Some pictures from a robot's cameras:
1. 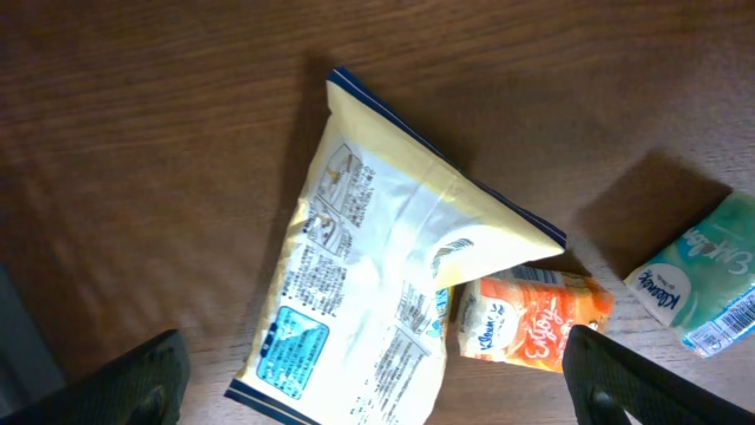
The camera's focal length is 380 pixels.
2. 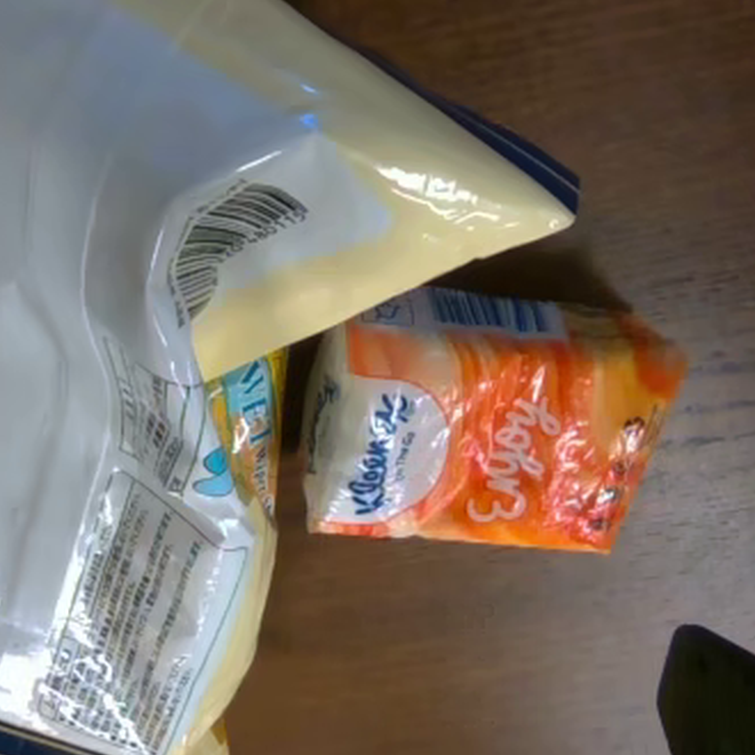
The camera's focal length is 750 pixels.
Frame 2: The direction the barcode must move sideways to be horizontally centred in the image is right.
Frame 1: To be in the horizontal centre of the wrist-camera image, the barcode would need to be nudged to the left.
